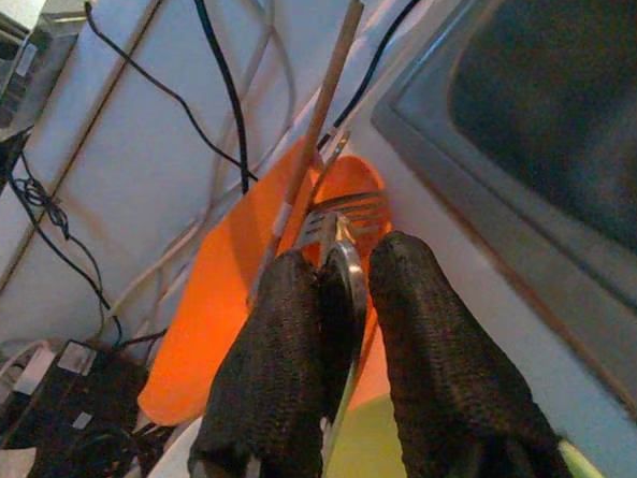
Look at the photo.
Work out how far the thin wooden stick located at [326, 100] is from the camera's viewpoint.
approximately 21.9 cm

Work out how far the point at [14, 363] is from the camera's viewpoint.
approximately 53.5 cm

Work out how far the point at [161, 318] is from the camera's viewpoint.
approximately 51.2 cm

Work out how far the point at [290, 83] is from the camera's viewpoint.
approximately 41.3 cm

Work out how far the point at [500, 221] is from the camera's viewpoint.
approximately 19.1 cm

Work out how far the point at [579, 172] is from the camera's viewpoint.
approximately 33.5 cm

